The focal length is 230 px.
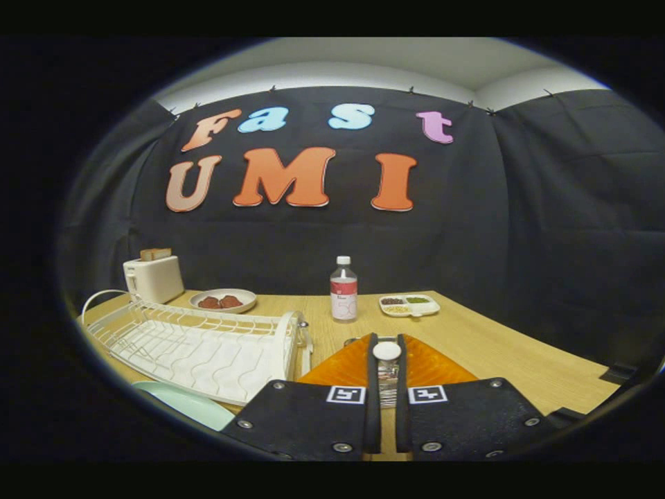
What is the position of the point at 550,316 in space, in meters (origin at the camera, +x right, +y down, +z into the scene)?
(0.811, 0.294, 0.526)

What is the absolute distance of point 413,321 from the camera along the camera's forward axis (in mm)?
482

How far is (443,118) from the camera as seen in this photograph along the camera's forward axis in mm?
759

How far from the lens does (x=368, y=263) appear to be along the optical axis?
769mm

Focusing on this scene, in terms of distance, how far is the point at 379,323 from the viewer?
0.489 m

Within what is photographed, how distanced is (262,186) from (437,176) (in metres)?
0.654

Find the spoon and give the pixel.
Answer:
(387, 374)

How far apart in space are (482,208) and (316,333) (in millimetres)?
813

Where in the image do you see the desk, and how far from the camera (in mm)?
[499, 346], 301 mm

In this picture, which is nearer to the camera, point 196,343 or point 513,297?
point 196,343

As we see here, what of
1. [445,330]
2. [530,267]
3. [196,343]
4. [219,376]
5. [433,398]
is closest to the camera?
[433,398]

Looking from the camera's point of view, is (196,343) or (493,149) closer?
(196,343)

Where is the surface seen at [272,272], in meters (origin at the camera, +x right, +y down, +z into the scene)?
(-0.211, 0.089, 0.770)

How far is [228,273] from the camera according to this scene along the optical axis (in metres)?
0.770

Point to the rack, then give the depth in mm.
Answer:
[201, 343], 340 mm

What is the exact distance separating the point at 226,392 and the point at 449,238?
33.31 inches

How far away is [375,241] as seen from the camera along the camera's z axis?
0.767 m

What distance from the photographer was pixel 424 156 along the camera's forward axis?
2.500 feet

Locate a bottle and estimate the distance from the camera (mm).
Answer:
[343, 290], 482 mm

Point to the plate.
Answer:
[188,405]

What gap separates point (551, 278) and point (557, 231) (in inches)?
8.42

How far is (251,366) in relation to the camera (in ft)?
0.942
